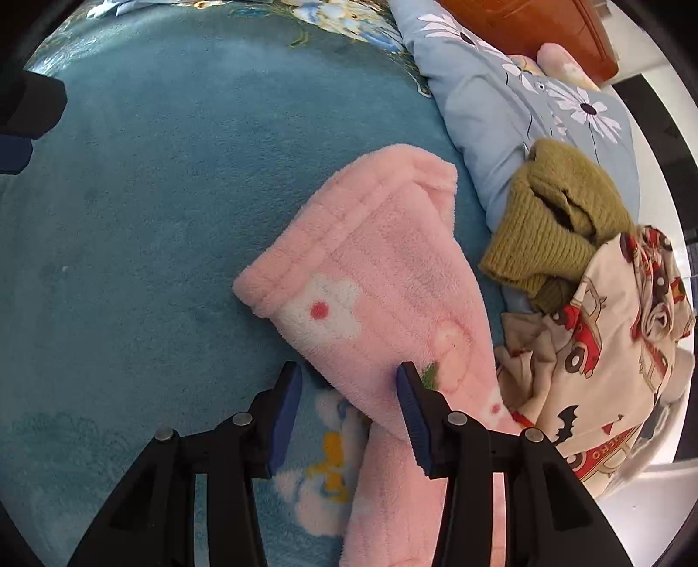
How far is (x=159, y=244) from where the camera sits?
3.87 inches

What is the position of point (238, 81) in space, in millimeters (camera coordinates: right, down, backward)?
(-75, -150, -126)

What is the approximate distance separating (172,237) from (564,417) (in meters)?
0.28

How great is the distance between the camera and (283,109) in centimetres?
14.1

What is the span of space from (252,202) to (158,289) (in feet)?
0.21

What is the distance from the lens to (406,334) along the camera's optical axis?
120 mm

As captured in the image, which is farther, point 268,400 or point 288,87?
point 288,87

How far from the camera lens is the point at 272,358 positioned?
0.12 metres

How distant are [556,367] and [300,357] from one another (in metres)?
0.19

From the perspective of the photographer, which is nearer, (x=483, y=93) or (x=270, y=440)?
(x=270, y=440)

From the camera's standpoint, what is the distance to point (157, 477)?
0.148 feet

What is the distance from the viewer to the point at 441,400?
0.09m

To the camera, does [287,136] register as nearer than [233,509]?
No

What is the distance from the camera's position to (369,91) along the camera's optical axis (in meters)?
0.18

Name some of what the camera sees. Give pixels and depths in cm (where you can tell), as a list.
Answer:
- grey daisy-print quilt (501,109): 20.9 cm
- teal plush blanket (174,217): 10.3 cm
- pink fleece garment (384,279): 11.6 cm
- olive knitted sweater (558,227): 14.4 cm
- cream car-print garment (611,349)

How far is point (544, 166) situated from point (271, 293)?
22.1 cm

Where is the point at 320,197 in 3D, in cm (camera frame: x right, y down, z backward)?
(-1.1, -4.3, -10.5)

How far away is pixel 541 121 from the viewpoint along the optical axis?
0.28 m
